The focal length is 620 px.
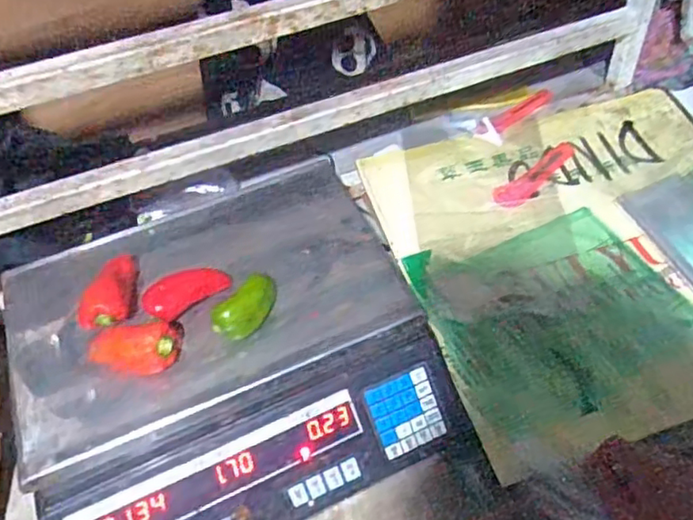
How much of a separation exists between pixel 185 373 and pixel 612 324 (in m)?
0.41

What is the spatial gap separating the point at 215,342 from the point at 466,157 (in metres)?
0.40

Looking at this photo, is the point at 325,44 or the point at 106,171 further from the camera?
the point at 325,44

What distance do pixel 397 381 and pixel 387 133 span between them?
16.30 inches

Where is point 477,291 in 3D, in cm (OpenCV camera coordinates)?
(13.7, 3.3, 64.0)

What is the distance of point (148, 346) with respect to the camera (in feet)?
1.65

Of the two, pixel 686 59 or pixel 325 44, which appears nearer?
pixel 686 59

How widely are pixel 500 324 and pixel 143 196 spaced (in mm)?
436

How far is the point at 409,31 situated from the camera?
96.7 cm

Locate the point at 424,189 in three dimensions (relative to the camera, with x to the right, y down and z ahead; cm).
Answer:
(9.3, -8.3, 73.1)

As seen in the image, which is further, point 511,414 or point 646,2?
point 646,2

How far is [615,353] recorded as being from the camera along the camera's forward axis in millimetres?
591

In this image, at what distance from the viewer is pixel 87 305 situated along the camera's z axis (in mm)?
532

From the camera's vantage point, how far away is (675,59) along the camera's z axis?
2.657 feet

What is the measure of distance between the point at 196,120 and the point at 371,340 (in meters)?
0.65

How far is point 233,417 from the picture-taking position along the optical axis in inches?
20.00

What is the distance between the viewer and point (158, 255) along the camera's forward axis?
0.59 meters

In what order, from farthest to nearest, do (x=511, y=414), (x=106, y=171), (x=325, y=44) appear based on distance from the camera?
(x=325, y=44) > (x=106, y=171) > (x=511, y=414)

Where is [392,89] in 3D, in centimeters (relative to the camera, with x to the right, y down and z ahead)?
(5.2, -19.2, 69.6)

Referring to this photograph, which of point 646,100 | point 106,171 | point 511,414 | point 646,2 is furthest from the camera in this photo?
point 646,100

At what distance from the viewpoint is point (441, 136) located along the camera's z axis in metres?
0.80

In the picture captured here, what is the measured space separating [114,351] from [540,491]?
1.205 ft

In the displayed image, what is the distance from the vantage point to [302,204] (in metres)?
0.61
